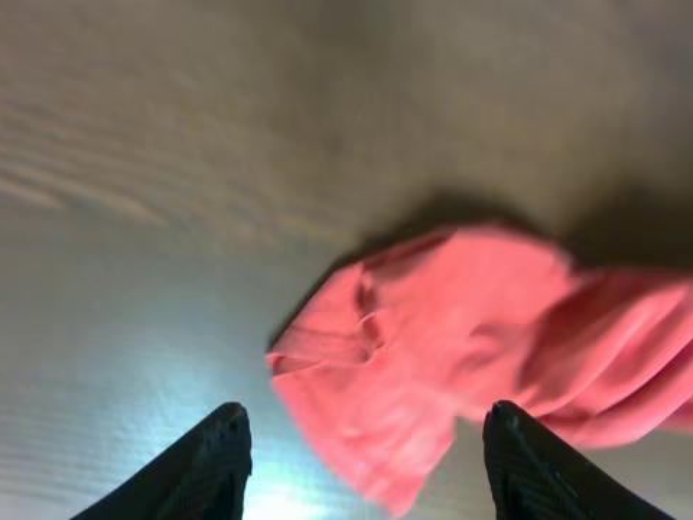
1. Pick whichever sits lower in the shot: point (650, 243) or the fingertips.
The fingertips.
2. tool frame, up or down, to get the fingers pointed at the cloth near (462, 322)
Down.
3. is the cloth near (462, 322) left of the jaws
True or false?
False
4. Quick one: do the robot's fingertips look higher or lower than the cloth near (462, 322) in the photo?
Lower.
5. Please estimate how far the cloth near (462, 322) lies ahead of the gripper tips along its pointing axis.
About 196 mm.
